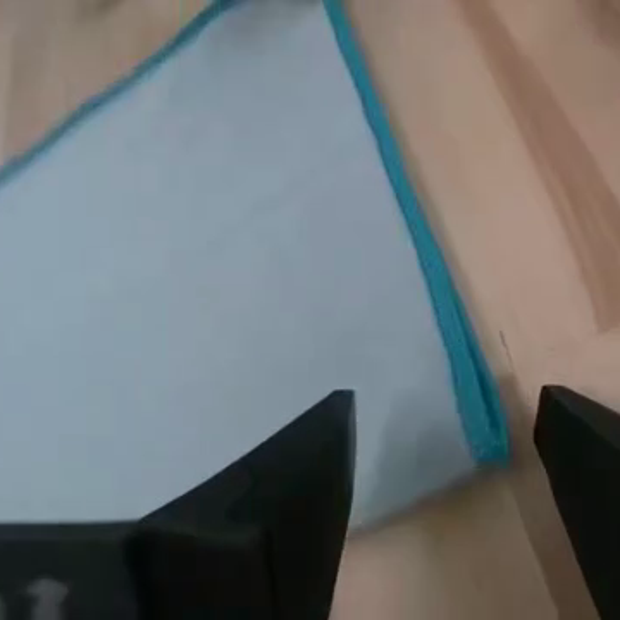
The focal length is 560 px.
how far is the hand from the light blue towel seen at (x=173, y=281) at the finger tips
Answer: 93 millimetres
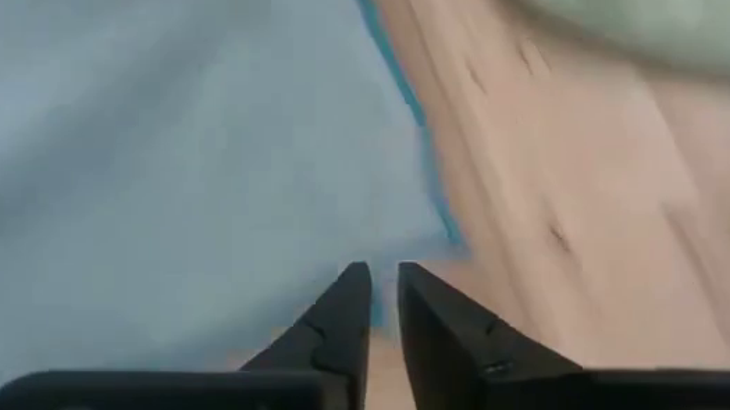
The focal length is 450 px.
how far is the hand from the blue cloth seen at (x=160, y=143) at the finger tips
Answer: 105 millimetres
